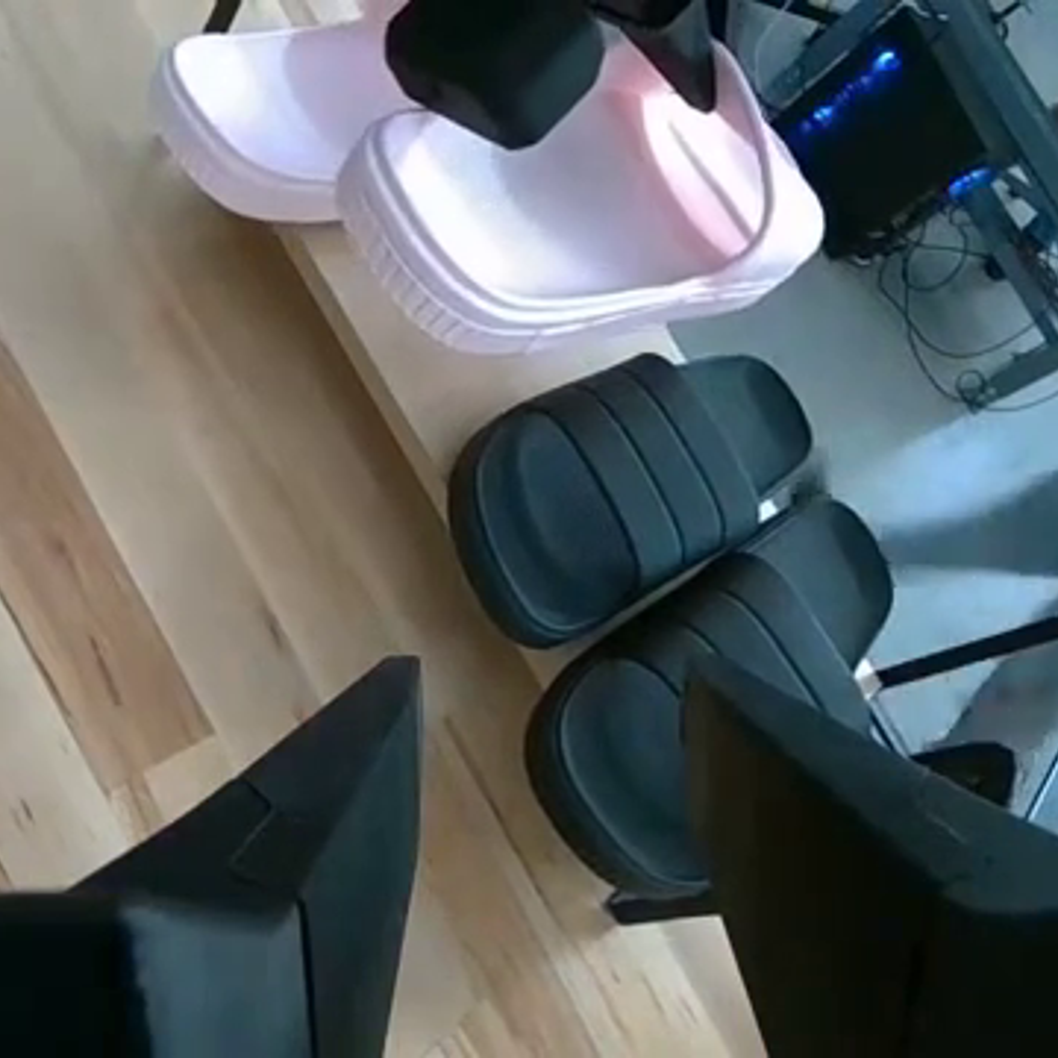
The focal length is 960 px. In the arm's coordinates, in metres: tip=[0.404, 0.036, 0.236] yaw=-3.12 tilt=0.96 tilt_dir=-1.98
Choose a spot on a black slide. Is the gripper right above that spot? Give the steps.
Black slide: at (615, 480)
Going straight down, the gripper lands at: (99, 903)
Error right in the picture ~ 0.146 m
Error up in the picture ~ 0.156 m
Picture right, in the arm's axes = (cos(yaw), sin(yaw)) = (cos(-3.12), sin(-3.12)) = (-1.000, -0.022)
Picture up, in the arm's axes = (-sin(yaw), cos(yaw)) = (0.022, -1.000)
Move = error right * picture right + error up * picture up = 0.146 * (-1.000, -0.022) + 0.156 * (0.022, -1.000) = (-0.143, -0.159) m
New position = tip + move = (0.404, 0.036) + (-0.143, -0.159) = (0.261, -0.123) m
Length of the move = sqrt((-0.143)**2 + (-0.159)**2) = 0.214 m
Lined up (within 0.02 m)? 0.214 >= 0.02, so no
